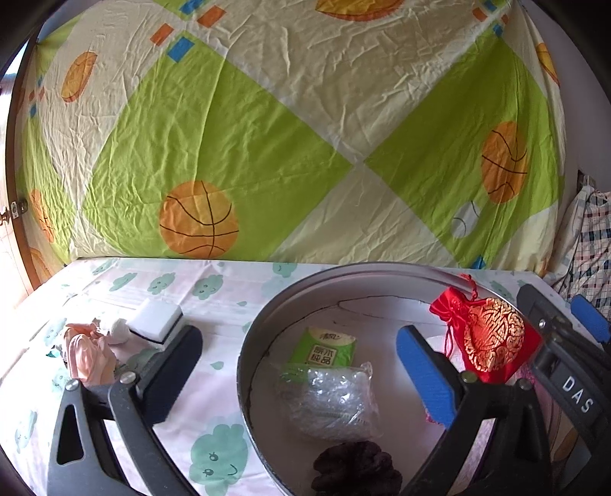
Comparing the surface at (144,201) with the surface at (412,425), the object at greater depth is the surface at (144,201).
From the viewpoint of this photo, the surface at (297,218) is 0.351 m away.
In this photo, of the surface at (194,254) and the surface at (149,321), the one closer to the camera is the surface at (149,321).
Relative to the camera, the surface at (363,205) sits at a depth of 0.341 m.
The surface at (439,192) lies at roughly 0.320 m from the camera.
